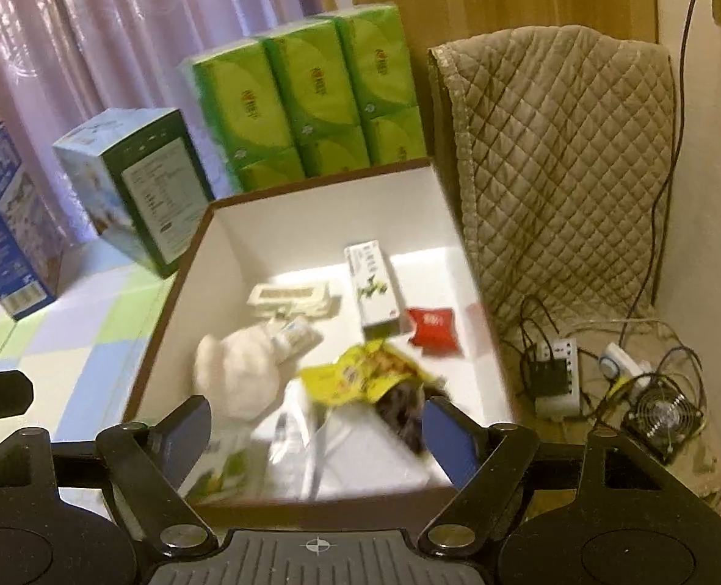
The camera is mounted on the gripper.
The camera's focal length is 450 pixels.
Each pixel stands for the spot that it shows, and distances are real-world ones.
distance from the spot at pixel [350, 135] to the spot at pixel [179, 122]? roughly 22.1 centimetres
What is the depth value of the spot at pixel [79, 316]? roughly 56.9 centimetres
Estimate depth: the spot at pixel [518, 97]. roughly 57.8 centimetres
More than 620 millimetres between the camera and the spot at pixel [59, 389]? no
